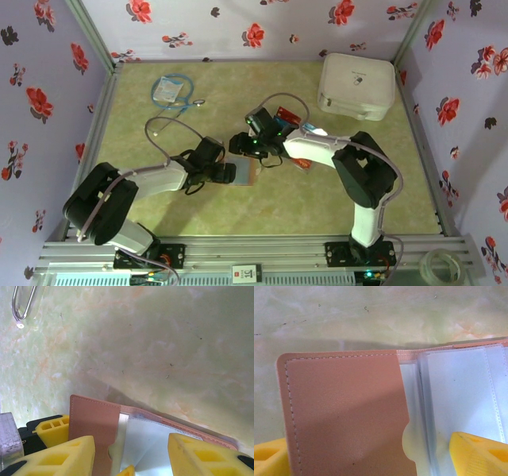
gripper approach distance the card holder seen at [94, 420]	0.062 m
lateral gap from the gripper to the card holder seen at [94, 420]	left by 0.037 m
